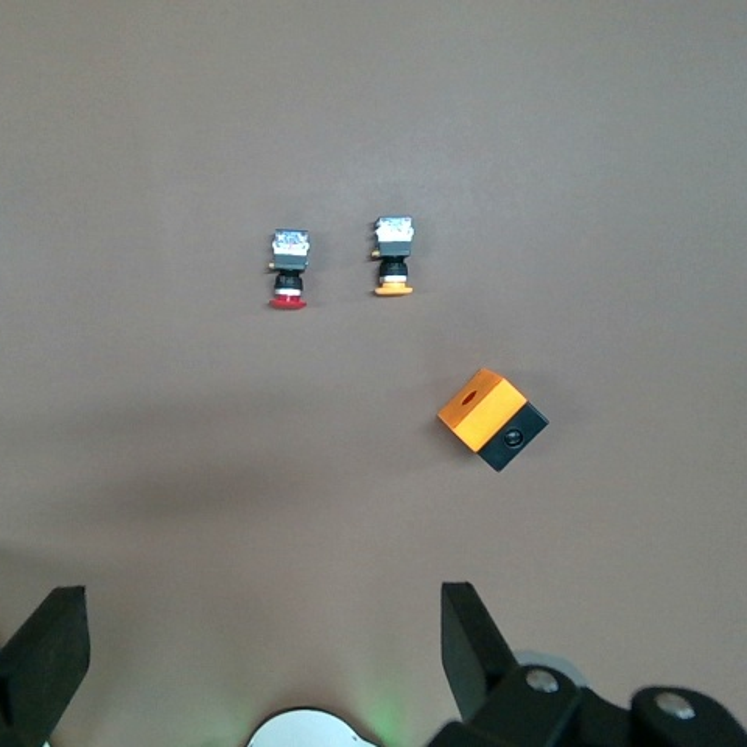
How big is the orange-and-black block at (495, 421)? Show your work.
Actual size ~ 9.2 cm
Opposite edges: (462, 387), (522, 448)
Size in the image = sqrt((522 - 462)**2 + (448 - 387)**2) = 86 px
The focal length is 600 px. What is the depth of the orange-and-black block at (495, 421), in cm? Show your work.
Distance = focal length * actual size / size in the image = 600 * 9.2 / 86 = 64.2 cm
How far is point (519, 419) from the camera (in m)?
0.585
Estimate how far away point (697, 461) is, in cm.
67.0
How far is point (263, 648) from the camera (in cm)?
70.8
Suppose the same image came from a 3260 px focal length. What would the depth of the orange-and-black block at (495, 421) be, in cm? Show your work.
Distance = focal length * actual size / size in the image = 3260 * 9.2 / 86 = 348.7 cm
